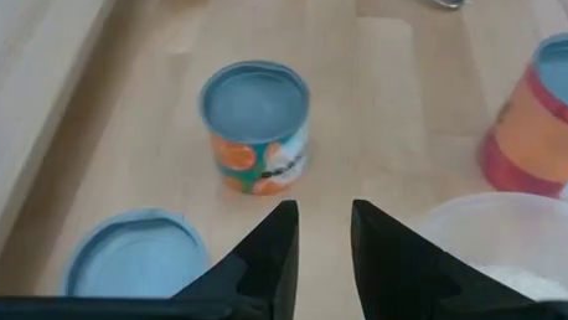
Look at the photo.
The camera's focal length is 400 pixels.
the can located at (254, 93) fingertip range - 14.7 cm
